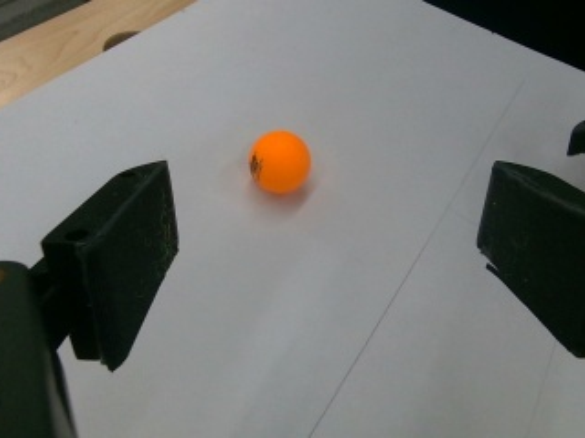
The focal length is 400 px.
camera to point <501, 318> distance pls
A: 235 millimeters
B: 828 millimeters
C: 441 millimeters
A
Can you tell if point <499, 203> is closer to the camera than point <309, 30>?
A: Yes
B: No
A
Point <437, 365> from point <501, 318>, distance?
A: 54 millimeters
B: 111 millimeters
C: 226 millimeters
D: 462 millimeters
A
